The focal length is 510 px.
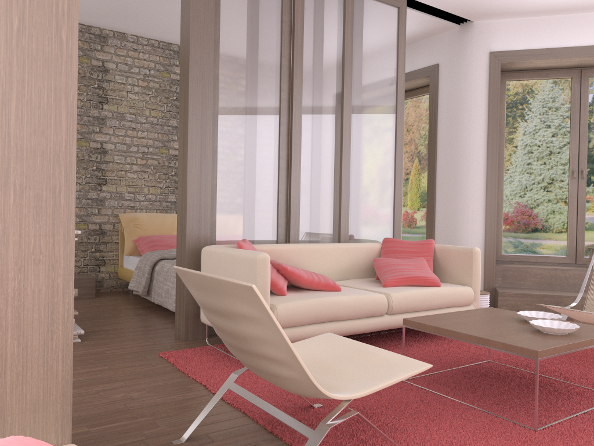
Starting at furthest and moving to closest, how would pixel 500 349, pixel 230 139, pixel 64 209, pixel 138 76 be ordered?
pixel 138 76
pixel 230 139
pixel 500 349
pixel 64 209

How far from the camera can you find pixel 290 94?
15.3 feet

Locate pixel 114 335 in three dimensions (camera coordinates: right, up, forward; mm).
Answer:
(-1462, -899, 4122)

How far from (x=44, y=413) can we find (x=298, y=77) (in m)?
4.01

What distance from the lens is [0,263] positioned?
2.96 feet

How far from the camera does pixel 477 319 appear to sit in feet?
10.2

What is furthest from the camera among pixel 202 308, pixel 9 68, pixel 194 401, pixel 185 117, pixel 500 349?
pixel 185 117

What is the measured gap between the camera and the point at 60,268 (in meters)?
0.98

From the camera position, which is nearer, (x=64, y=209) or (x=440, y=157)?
(x=64, y=209)

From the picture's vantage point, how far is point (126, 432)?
229 centimetres

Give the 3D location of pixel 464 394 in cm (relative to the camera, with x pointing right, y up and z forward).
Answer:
(93, -95, 284)

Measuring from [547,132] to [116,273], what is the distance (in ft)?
17.9

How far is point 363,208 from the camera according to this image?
500cm

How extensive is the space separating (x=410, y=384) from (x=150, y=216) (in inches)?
175

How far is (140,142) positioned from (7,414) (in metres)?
6.03

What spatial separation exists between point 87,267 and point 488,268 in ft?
15.5

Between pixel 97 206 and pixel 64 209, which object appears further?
pixel 97 206

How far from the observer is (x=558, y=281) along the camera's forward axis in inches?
222

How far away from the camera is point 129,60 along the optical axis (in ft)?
21.3

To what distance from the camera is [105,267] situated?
6.39 meters

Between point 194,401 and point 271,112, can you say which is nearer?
point 194,401

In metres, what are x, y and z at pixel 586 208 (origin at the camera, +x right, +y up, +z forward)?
(3.31, 0.17, 5.88)

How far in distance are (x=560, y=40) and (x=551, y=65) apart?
0.32m
